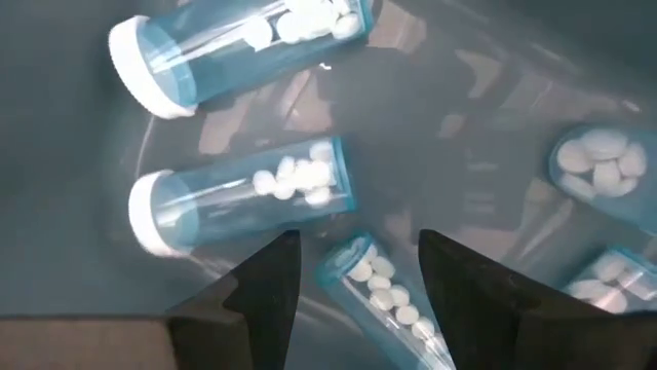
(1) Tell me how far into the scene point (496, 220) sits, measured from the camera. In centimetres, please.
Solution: 11.1 centimetres
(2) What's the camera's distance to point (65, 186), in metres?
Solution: 0.098 metres
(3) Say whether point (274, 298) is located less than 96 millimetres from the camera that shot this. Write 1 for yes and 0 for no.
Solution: 1
